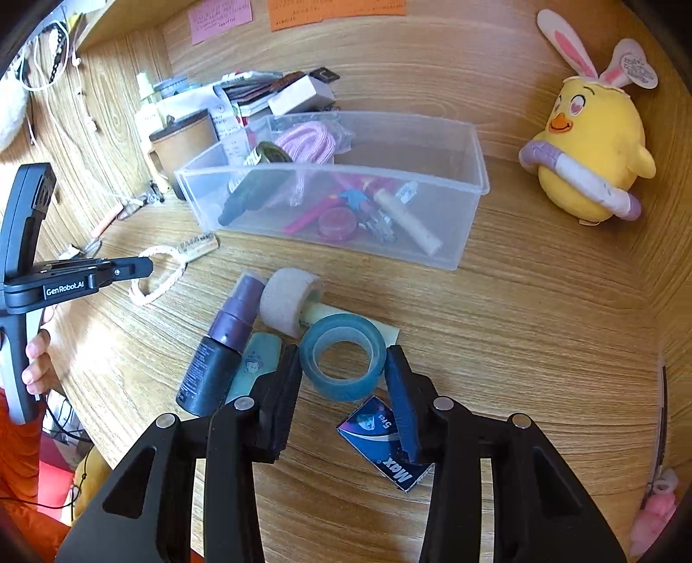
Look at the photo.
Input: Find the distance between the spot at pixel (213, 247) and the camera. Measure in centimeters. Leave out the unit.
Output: 23.3
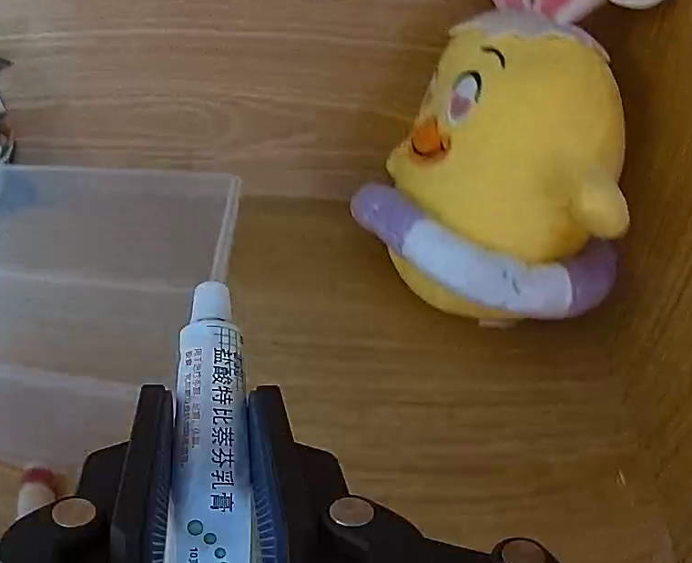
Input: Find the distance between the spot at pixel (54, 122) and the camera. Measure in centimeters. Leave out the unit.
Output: 37.6
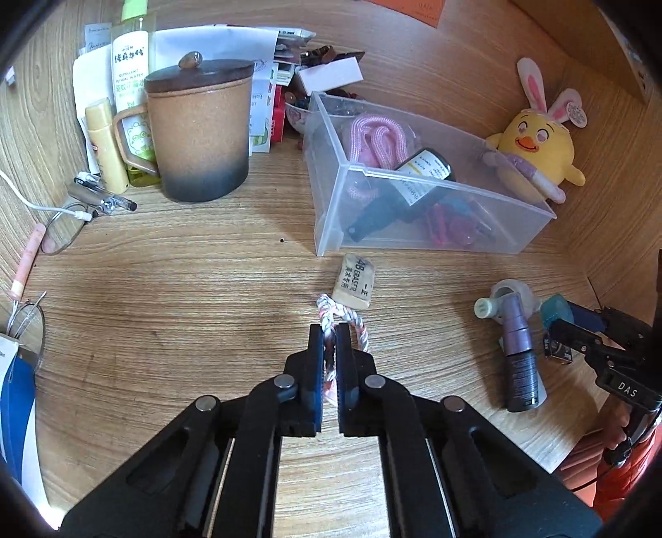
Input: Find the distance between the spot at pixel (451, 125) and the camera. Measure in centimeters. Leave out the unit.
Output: 36.9
